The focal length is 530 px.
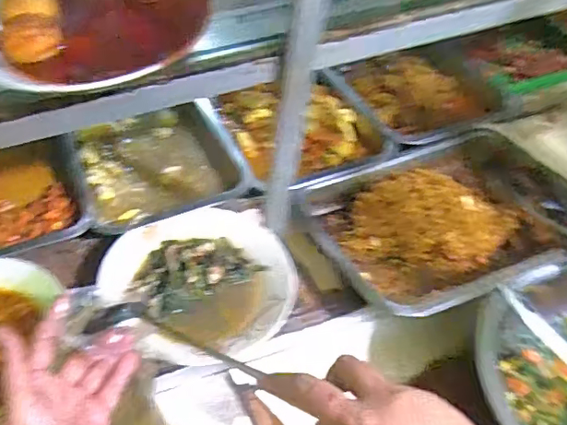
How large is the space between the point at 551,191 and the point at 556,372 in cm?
20.6

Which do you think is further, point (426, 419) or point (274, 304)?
point (274, 304)

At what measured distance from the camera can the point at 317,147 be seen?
2.365 feet

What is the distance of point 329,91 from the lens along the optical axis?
0.786 metres

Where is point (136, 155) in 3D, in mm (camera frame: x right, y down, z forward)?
(-198, -77, 689)

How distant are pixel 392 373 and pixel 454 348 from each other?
0.070 m

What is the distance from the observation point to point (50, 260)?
22.91 inches

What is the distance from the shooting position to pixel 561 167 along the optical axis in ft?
2.522

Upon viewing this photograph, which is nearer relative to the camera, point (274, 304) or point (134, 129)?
point (274, 304)

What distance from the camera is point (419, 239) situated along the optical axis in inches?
25.21

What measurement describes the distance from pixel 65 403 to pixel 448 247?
442 millimetres

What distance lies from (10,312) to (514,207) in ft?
1.914

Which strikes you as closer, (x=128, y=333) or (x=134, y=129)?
(x=128, y=333)

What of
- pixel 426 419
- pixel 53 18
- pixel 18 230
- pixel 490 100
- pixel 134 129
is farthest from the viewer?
pixel 490 100

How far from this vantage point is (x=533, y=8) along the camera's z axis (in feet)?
1.865

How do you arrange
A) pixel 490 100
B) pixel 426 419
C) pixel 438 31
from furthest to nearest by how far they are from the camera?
1. pixel 490 100
2. pixel 438 31
3. pixel 426 419

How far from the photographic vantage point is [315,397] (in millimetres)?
319

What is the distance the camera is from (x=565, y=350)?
0.566m

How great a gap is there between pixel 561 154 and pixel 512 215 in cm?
14.8

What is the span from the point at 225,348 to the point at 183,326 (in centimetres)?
5.2

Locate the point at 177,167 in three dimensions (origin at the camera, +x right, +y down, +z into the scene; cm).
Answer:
(-14.2, -5.9, 69.0)

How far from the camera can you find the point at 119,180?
2.161 feet

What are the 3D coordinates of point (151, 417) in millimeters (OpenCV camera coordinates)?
(-126, 195, 483)
